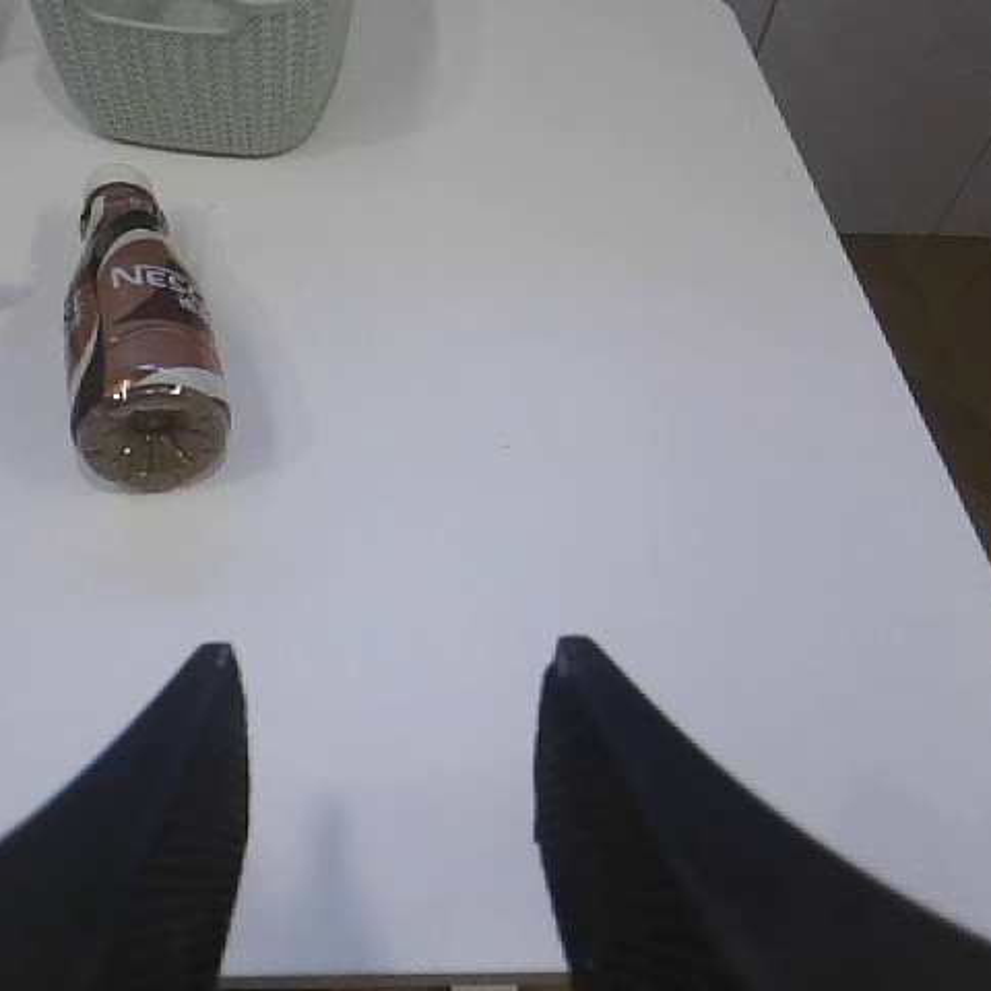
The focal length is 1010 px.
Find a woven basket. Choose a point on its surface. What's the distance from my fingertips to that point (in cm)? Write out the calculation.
Where the fingertips would meet: at (388, 668), depth ≈ 12.1 cm
Woven basket: at (193, 93), depth ≈ 49.7 cm
Ahead = object depth - fingertip depth = 49.7 - 12.1 = 37.6 cm
Right of the fingertips ≈ -9.9 cm
Down from the fingertips ≈ -20.2 cm
Total distance = √(ahead² + right² + down²) = √(37.6² + (-9.9)² + (-20.2)²) = 43.8 cm
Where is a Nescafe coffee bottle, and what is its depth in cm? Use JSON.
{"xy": [147, 341], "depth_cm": 36.9}
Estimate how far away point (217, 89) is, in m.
0.49
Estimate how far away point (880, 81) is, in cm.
147.1
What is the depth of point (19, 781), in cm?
32.7
